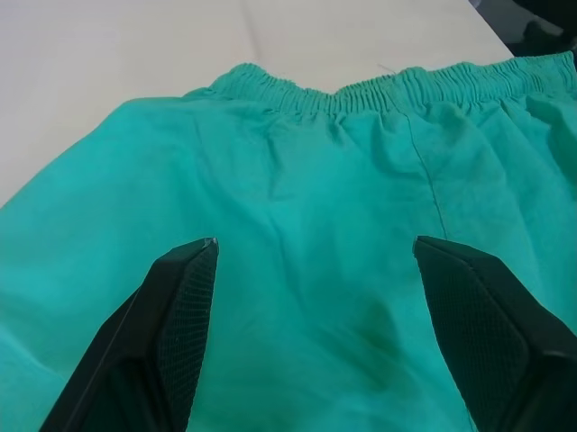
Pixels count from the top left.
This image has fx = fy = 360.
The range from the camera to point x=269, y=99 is 7.0 inches.
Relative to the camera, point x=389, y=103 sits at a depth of 6.9 inches.
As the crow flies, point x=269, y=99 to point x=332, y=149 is 1.9 inches.
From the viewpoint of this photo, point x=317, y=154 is 6.1 inches away.
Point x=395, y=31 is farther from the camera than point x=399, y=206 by 4.4 inches.
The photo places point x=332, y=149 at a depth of 6.2 inches.
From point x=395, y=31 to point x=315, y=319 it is 9.1 inches.
